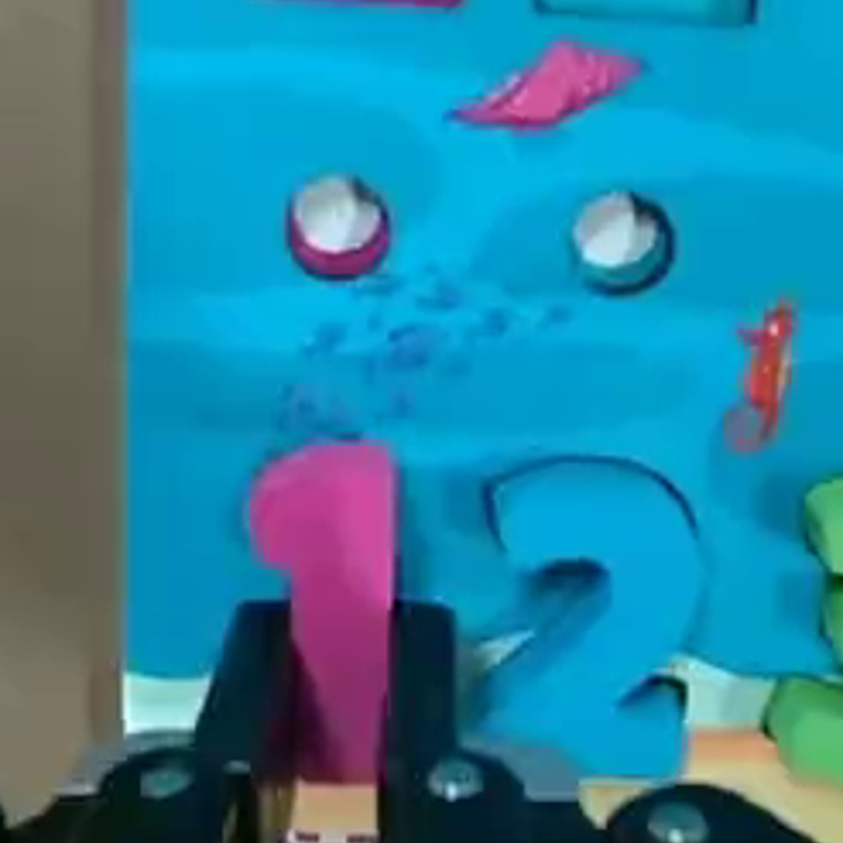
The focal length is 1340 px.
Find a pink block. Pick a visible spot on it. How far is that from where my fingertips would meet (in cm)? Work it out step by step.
Where the fingertips would meet: pixel (350, 676), depth ≈ 15.6 cm
Pink block: pixel (320, 502), depth ≈ 15.2 cm
Ahead = object depth - fingertip depth = 15.2 - 15.6 = -0.4 cm
Right of the fingertips ≈ -0.3 cm
Down from the fingertips ≈ -2.1 cm
Total distance = √(ahead² + right² + down²) = √((-0.4)² + (-0.3)² + (-2.1)²) = 2.2 cm
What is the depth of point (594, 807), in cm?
16.4
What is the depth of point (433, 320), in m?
0.15
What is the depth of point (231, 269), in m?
0.15
